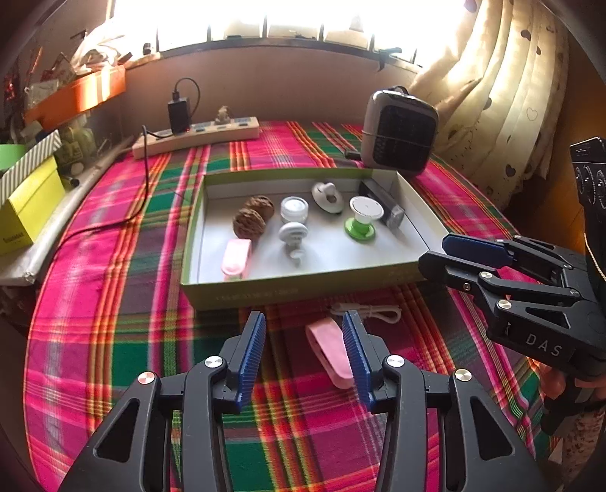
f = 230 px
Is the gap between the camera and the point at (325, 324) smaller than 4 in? no
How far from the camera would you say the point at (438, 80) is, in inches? Around 15.8 in.
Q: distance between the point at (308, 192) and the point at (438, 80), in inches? Roughly 21.2 in.
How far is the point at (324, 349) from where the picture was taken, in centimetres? 13.4 cm from the camera.
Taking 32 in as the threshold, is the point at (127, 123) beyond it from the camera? no
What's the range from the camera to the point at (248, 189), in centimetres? The depth is 25.1 cm.
